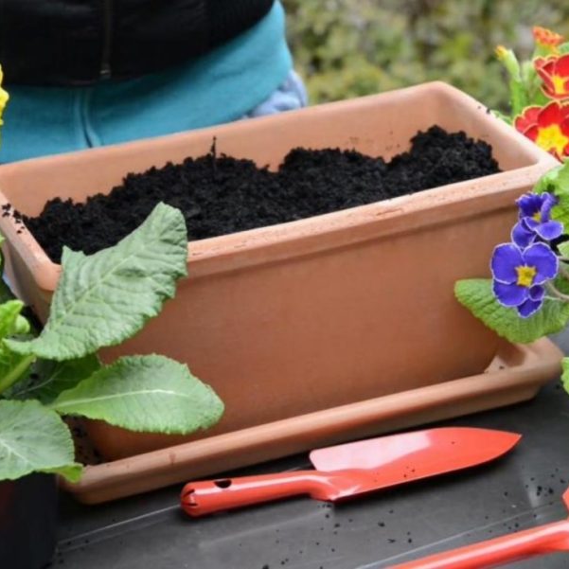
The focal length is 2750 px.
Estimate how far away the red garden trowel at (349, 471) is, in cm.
182.3
